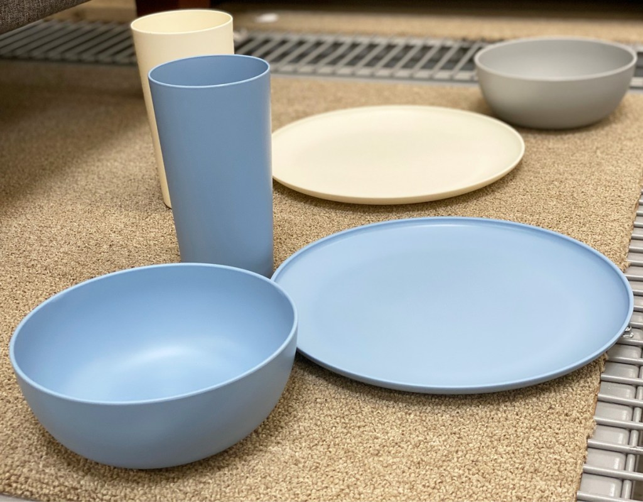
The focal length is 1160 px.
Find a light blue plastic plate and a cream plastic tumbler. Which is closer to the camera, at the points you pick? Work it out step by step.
Light blue plastic plate: pixel (455, 305), depth ≈ 88.3 cm
Cream plastic tumbler: pixel (177, 46), depth ≈ 99.4 cm
Compare the depths: 88.3 < 99.4
Answer: light blue plastic plate
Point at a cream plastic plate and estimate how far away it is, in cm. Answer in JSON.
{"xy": [394, 154], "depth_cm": 117.3}
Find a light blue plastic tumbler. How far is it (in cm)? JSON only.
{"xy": [218, 157], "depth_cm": 87.1}
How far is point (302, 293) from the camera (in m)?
0.904
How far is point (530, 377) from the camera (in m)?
0.795
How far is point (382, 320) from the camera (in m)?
0.870
